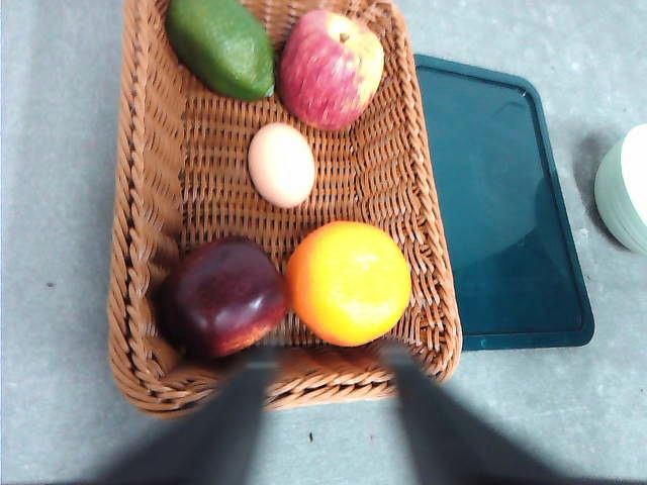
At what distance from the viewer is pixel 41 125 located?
0.967 ft

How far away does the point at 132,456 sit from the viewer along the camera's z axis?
7.4cm

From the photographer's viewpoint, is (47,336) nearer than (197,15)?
Yes

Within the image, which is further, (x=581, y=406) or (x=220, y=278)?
(x=581, y=406)

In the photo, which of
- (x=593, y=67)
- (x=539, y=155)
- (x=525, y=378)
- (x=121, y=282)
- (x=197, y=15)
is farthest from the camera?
(x=593, y=67)

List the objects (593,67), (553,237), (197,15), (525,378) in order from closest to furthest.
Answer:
1. (197,15)
2. (525,378)
3. (553,237)
4. (593,67)

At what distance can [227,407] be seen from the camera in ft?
0.29

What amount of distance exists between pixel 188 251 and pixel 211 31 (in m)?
0.14

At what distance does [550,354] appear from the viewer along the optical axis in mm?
390

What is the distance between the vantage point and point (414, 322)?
30.0 centimetres

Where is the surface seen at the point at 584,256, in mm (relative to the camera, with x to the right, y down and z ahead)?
(238, 14, 443)

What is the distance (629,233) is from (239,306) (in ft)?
1.29

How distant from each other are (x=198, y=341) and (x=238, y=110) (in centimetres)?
18.1

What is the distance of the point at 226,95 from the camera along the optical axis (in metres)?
0.32

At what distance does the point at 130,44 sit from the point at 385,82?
17.9 centimetres

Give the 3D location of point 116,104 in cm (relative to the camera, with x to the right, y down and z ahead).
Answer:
(-15.1, -9.4, 31.7)

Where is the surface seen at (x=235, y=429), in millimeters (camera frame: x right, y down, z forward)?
(-18, 33, 82)

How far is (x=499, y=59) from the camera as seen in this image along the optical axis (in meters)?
0.49

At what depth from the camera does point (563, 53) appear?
0.54m

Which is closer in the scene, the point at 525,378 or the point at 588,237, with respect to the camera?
the point at 525,378

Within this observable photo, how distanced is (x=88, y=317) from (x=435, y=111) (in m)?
0.33

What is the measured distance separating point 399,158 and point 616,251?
27.7 centimetres

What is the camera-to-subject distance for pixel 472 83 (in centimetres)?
45.4
